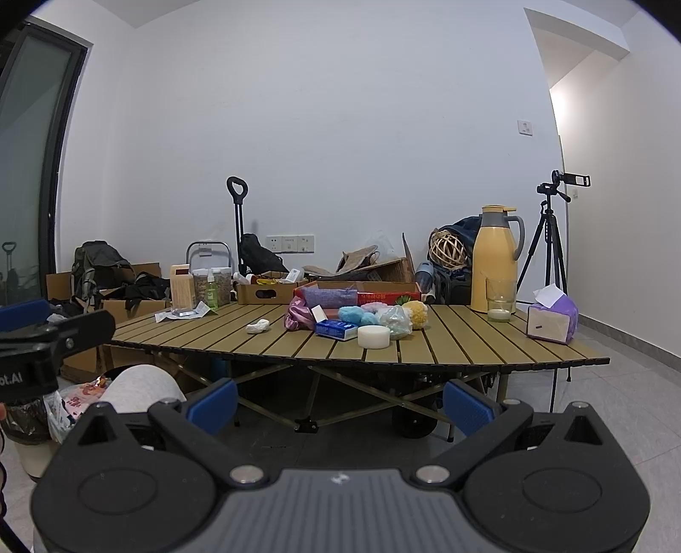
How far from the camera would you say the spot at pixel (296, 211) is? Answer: 157.4cm
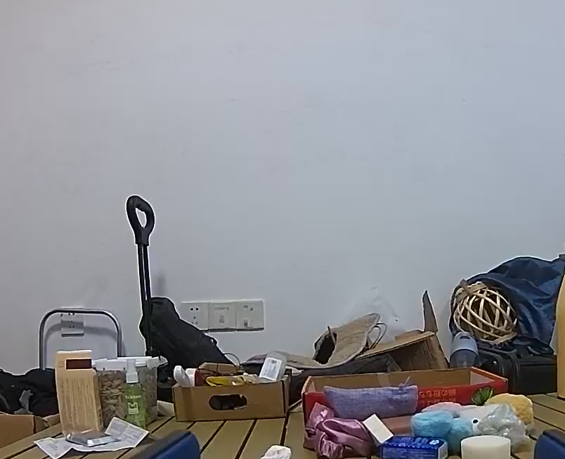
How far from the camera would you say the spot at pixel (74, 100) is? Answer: 174.1cm
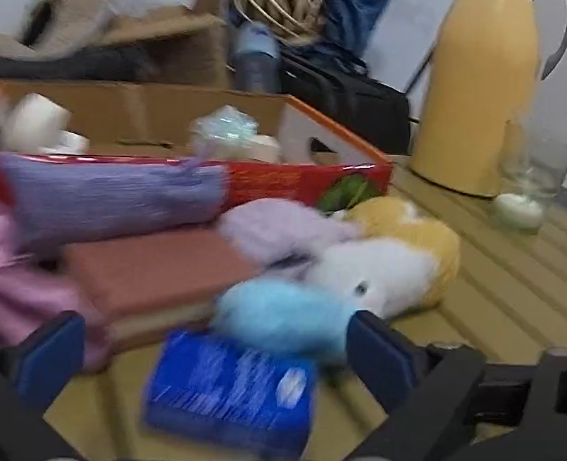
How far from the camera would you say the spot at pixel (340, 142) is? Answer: 49.8cm
